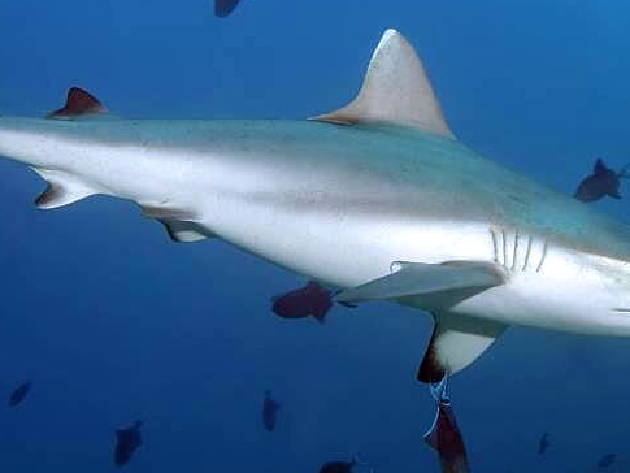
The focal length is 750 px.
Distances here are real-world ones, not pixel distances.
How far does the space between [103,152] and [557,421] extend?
50550mm

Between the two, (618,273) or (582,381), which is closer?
(618,273)

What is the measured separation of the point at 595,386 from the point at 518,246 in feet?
174

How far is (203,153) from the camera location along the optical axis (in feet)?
12.3

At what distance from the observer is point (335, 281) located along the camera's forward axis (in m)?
3.78

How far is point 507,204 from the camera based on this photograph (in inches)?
130

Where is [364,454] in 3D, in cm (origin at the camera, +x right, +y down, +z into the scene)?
(347, 1451, 5160)

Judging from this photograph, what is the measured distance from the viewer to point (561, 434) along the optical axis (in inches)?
1828

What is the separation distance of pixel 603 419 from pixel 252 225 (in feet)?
163

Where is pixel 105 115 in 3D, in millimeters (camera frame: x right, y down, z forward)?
(-1164, -694, 4396)

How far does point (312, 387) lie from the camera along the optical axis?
204 feet

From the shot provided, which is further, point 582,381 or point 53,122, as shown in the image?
point 582,381

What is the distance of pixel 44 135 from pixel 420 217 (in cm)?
203

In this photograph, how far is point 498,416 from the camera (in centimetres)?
5189

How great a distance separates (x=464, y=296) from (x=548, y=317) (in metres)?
0.39

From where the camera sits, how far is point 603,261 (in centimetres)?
295

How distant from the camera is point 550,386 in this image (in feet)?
179

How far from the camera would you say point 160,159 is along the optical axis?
3796 mm

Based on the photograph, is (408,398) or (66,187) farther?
(408,398)

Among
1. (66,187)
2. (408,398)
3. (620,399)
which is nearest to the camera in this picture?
(66,187)

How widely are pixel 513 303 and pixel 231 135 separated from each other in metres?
1.61

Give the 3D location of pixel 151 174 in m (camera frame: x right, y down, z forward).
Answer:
(-0.79, -0.31, 3.83)

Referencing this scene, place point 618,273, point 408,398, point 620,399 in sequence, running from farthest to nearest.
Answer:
1. point 408,398
2. point 620,399
3. point 618,273
